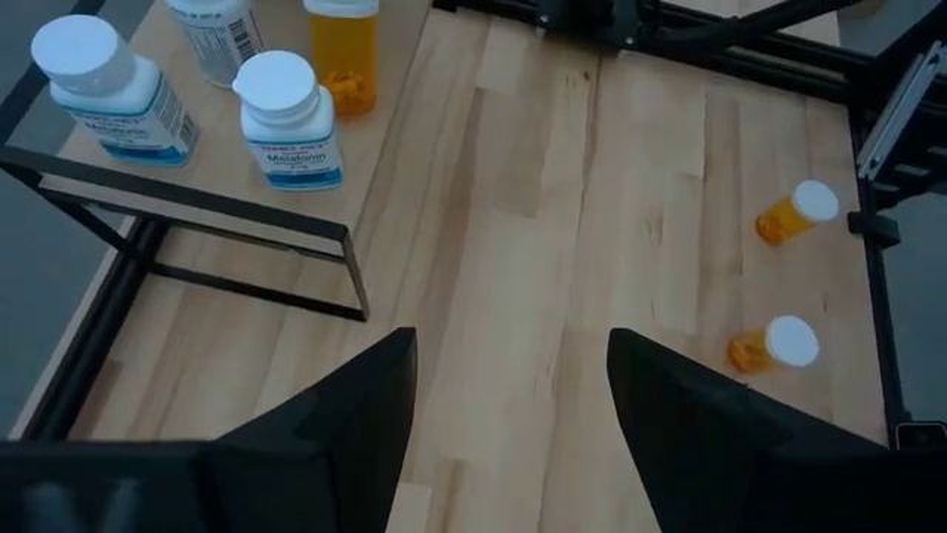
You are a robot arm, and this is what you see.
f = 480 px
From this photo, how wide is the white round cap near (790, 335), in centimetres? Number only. 4.7
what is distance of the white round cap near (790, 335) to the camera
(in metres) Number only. 0.419
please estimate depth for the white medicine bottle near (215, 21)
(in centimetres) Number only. 29.2
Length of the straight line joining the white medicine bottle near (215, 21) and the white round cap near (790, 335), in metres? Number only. 0.502
